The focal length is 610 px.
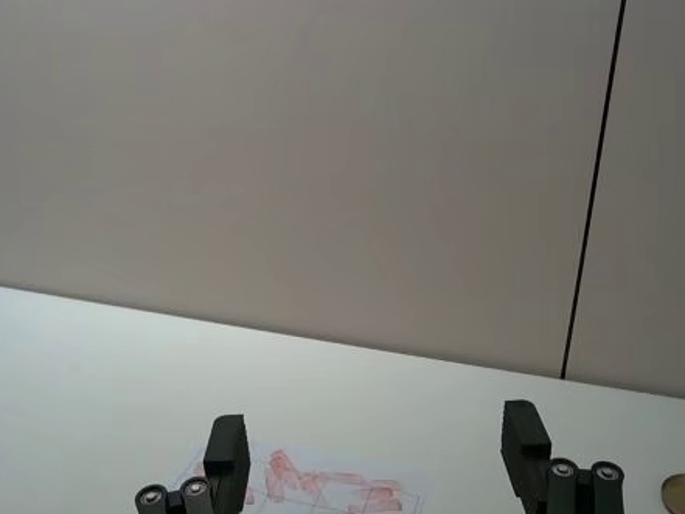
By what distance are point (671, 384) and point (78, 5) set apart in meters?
0.766

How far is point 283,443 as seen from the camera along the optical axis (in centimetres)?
54.7

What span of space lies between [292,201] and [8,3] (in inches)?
15.68

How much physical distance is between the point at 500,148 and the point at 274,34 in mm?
265

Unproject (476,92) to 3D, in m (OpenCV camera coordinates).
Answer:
(0.134, -0.165, 0.609)

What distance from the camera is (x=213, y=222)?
72.7 centimetres

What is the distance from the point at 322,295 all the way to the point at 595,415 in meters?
0.320

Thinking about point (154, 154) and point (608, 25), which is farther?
point (154, 154)

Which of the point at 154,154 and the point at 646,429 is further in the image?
the point at 154,154

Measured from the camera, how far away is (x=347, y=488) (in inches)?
19.68

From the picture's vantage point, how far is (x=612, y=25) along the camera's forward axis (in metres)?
0.558

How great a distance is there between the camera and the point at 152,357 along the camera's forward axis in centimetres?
66.2

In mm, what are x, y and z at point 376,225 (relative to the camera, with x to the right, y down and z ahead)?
(38, -34, 673)

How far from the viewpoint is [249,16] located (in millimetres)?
650

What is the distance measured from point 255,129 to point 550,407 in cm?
43.1

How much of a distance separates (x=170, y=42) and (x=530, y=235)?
444 mm

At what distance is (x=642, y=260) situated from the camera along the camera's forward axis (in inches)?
23.80

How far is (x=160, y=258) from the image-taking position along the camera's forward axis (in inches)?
29.87

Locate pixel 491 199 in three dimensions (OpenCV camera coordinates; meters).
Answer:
(0.155, -0.060, 0.632)

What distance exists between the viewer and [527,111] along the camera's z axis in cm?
60.0
